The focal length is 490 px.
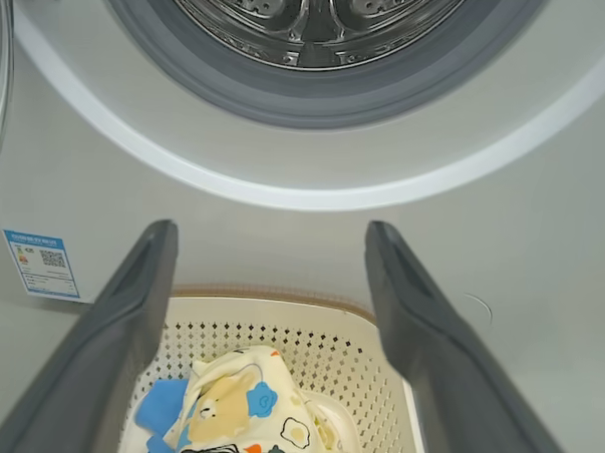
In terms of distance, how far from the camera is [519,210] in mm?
426

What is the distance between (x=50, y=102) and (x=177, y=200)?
0.135 m

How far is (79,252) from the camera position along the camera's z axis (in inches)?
19.74

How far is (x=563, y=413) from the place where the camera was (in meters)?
0.585

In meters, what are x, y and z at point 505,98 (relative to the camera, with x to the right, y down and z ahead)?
(0.151, -0.096, 0.369)

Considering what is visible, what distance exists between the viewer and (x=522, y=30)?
13.15 inches

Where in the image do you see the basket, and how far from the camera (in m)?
[346,345], 0.489 m

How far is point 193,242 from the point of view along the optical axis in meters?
0.477

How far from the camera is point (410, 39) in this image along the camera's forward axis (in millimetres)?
366

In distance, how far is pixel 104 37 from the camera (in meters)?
0.346

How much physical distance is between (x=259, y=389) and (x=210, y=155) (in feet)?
0.679

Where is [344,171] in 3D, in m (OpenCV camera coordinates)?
(0.036, -0.047, 0.430)

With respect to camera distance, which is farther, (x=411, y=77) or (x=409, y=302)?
(x=411, y=77)

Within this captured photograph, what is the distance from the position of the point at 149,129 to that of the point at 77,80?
70mm

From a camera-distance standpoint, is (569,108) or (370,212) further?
(370,212)

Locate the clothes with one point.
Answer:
(241,435)

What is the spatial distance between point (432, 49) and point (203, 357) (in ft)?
1.210

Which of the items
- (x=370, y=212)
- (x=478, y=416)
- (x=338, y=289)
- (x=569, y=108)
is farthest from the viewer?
(x=338, y=289)

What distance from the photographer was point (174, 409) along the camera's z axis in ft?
1.665
